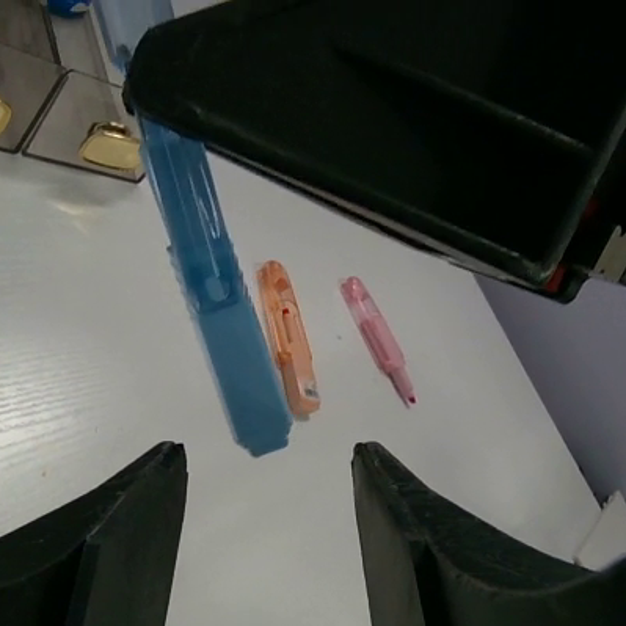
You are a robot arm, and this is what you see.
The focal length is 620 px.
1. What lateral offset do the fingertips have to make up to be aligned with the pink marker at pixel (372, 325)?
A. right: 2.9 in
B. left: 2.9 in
A
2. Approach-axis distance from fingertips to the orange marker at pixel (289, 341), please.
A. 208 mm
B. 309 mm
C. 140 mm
A
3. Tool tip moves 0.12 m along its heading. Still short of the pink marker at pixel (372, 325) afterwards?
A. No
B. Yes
B
